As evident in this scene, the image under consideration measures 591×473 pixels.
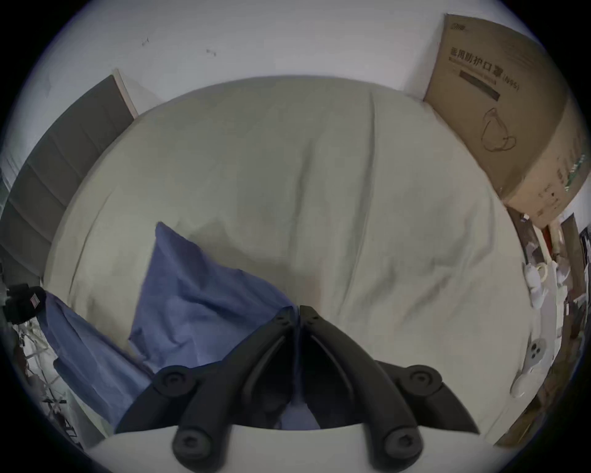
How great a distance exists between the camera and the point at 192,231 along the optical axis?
0.619 ft

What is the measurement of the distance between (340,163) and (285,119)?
164mm

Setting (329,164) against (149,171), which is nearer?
(329,164)

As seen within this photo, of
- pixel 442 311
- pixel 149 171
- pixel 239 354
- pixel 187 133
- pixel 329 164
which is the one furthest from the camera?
pixel 187 133

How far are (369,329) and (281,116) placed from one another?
37.9 centimetres

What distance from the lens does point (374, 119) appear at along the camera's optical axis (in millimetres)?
301

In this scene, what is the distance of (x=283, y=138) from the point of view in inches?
10.24

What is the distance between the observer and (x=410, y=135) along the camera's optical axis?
278 mm

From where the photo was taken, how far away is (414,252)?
0.17 meters

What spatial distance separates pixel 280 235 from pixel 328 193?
0.08 m

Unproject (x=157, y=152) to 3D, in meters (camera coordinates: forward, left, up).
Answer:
(0.286, 0.314, 0.193)

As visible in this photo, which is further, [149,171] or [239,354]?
[149,171]

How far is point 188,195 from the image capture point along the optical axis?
21.5 centimetres

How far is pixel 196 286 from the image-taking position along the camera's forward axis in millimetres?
153

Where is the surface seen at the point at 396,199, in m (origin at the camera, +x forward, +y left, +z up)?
(0.200, -0.130, 0.048)

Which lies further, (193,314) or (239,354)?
(193,314)

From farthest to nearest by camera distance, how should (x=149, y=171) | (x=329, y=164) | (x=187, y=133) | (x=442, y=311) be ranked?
1. (x=187, y=133)
2. (x=149, y=171)
3. (x=329, y=164)
4. (x=442, y=311)

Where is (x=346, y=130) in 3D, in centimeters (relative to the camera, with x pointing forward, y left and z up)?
(27.1, -9.2, 19.3)

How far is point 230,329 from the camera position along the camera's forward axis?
0.463 feet

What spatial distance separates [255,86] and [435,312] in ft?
2.32

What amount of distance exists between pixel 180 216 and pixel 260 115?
26.3cm

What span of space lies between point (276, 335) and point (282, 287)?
8.3 cm

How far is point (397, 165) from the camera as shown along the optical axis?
0.23 m
